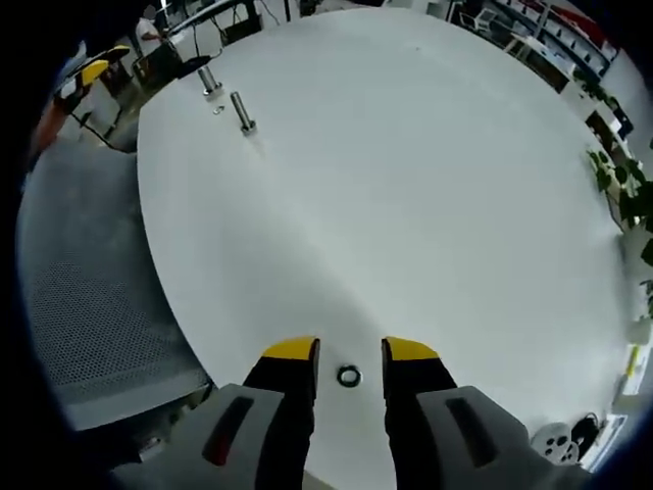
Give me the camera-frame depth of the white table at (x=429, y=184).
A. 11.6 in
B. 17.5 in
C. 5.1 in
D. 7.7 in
D

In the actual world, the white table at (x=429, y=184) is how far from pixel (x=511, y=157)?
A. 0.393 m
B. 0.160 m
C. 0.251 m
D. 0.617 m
B

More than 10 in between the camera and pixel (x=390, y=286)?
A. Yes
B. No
B

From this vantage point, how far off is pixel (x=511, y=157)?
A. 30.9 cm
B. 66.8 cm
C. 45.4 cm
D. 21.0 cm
D

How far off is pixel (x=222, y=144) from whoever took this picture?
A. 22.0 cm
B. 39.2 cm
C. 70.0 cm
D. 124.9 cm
A

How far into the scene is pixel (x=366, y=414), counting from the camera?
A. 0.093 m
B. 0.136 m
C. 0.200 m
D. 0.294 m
B

